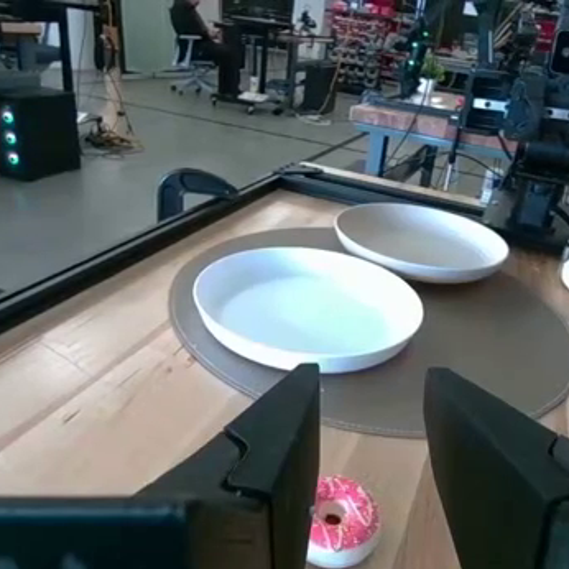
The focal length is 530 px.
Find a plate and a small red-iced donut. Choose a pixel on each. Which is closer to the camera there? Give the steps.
Plate: pixel (300, 305), depth ≈ 49.9 cm
Small red-iced donut: pixel (347, 523), depth ≈ 28.3 cm
Depths: 28.3 < 49.9
Closer: small red-iced donut
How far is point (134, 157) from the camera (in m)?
3.910
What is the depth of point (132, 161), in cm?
382.2
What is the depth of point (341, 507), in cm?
29.4
